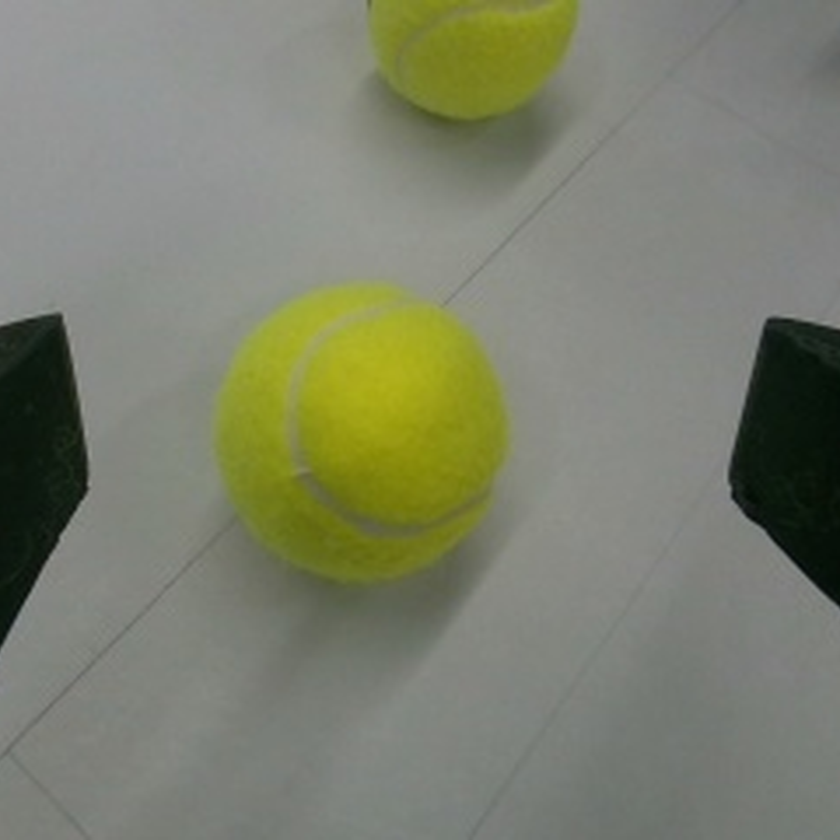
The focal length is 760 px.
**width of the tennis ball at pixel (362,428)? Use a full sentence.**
The tennis ball at pixel (362,428) has a width of 2.4 inches.

